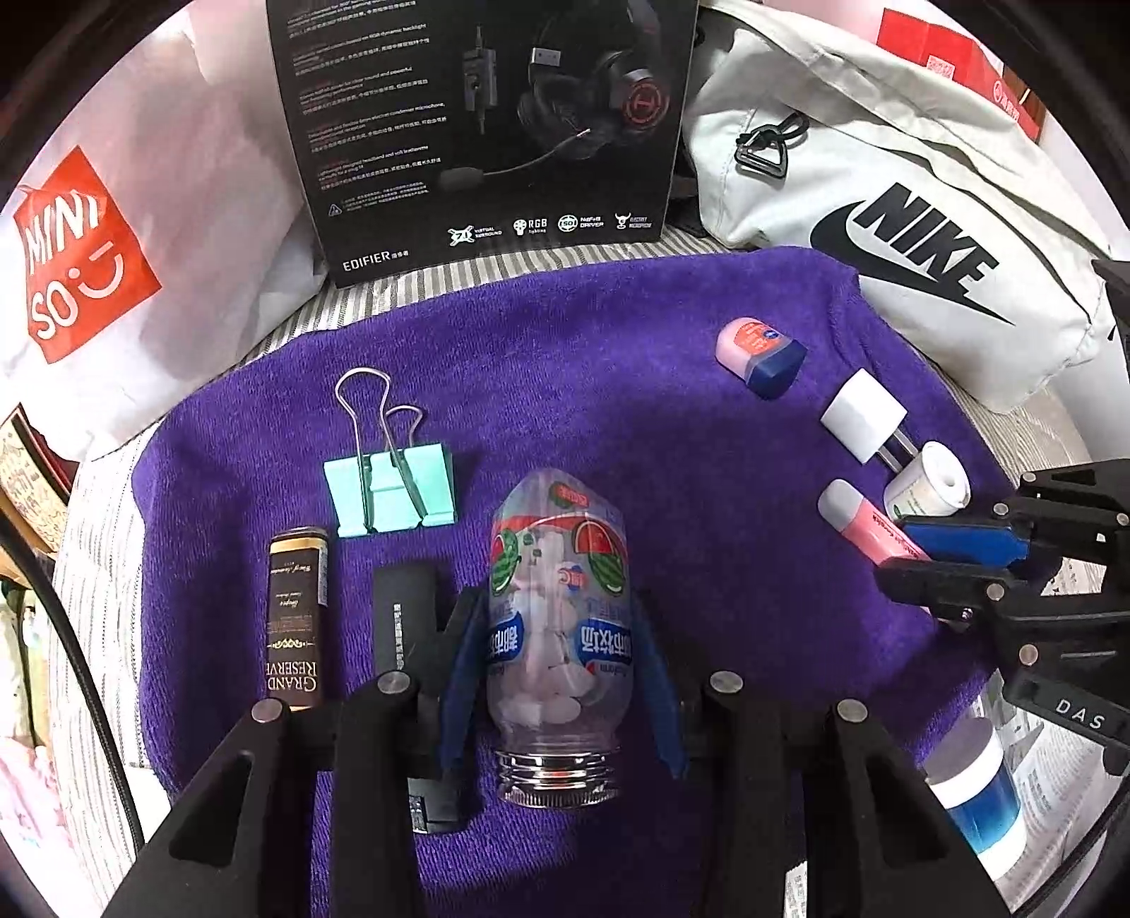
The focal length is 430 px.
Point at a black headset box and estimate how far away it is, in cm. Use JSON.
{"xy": [453, 128], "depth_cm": 15.6}
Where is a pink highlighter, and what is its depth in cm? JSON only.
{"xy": [845, 508], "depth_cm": 13.2}
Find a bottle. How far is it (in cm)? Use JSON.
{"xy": [558, 654], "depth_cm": 8.8}
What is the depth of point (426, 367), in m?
0.160
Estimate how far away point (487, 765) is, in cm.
10.3
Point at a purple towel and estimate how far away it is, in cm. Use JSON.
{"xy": [586, 371], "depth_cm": 17.3}
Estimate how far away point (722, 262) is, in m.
0.173
